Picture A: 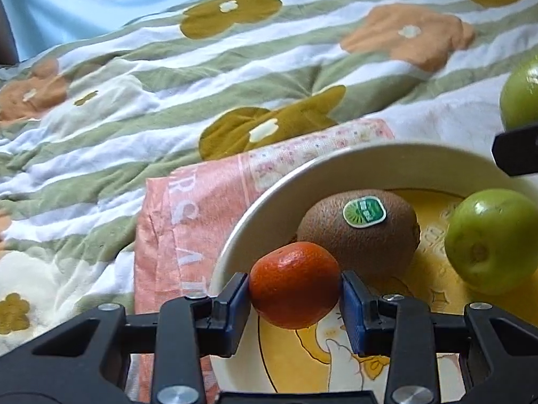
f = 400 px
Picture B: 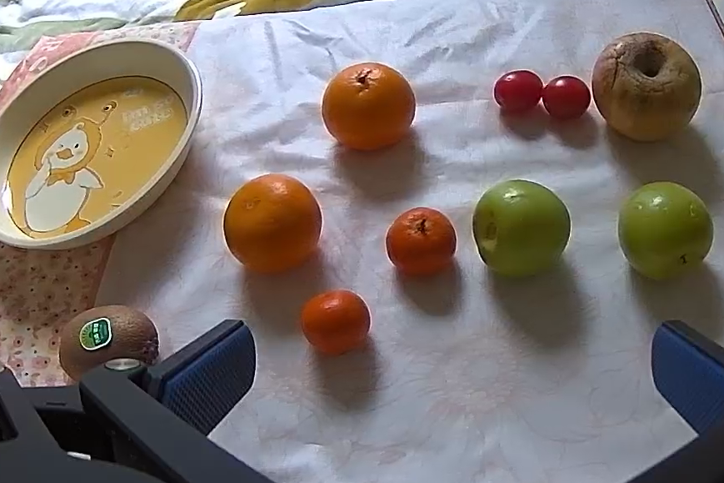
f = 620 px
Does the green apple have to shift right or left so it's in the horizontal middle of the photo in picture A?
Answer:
left
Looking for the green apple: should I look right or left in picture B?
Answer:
right
